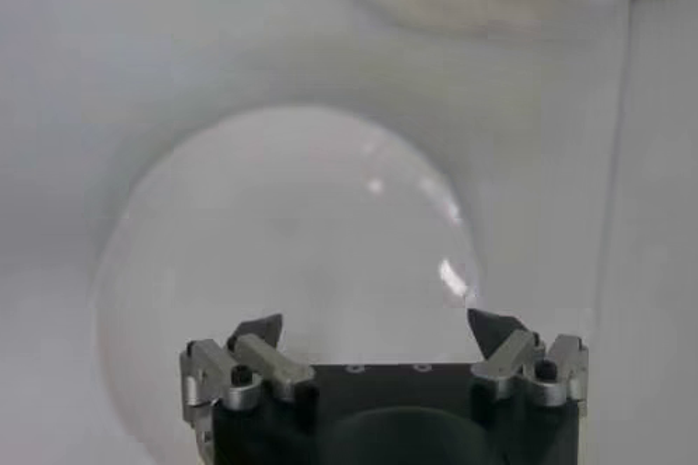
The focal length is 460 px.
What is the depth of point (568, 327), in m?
0.487
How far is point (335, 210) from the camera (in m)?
0.394
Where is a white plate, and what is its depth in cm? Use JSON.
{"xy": [292, 219], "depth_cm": 38.1}
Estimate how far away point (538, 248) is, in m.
0.474
